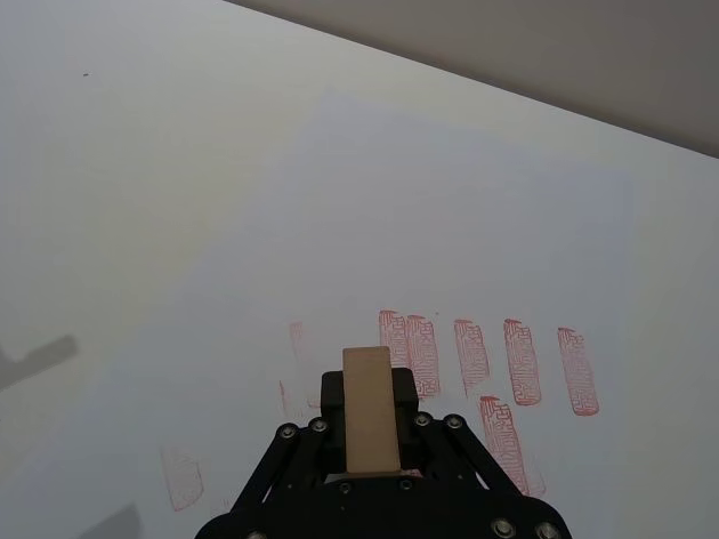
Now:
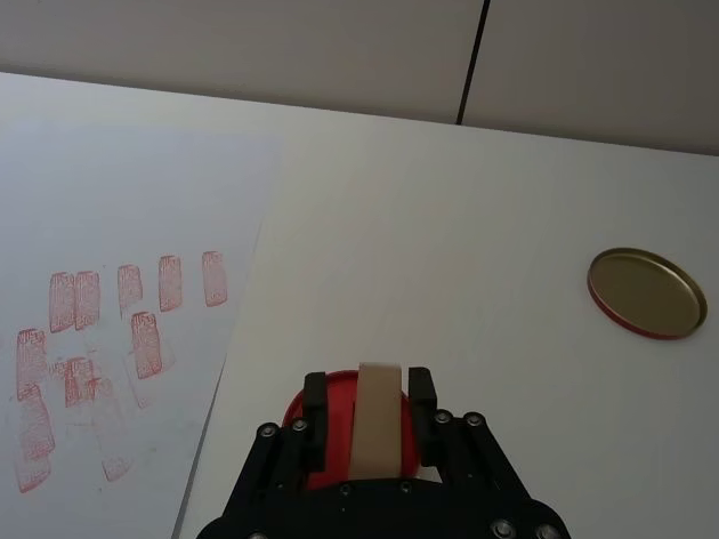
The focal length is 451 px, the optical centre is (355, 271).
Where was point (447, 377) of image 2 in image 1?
out of view
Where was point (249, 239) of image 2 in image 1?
[618, 322]
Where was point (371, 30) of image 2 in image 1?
out of view
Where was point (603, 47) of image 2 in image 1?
out of view
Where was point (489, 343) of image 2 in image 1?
out of view
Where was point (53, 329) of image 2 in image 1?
hidden
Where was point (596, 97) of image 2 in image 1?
out of view
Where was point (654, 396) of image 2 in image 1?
out of view
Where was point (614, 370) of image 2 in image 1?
out of view
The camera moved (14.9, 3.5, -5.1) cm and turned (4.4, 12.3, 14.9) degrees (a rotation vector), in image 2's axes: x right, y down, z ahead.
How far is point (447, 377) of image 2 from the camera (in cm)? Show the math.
Match in image 1: out of view, so can't triangulate
Estimated depth ≈ 23.3 cm
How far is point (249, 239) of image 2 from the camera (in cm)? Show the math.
Match in image 1: (618, 322)
Lens distortion: small
Without the rotation = (618, 322) rotated by (-4.4, -12.3, -14.9) degrees = (511, 299)
Shift in x = 511 - 249 = 262 px
Pixels from centre = 511 - 355 = 156 px
Depth = (focal length · move right - pixels from centre · move ahead) / shift = (451 · 14.9 - 156 · (-5.1)) / 262 = (6719.9 - (-795.6)) / 262 = 7515.5 / 262 = 28.7 cm
